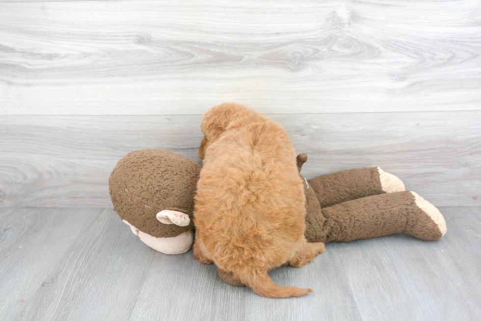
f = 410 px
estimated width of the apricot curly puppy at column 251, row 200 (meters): 0.162
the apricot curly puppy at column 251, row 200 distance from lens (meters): 0.585
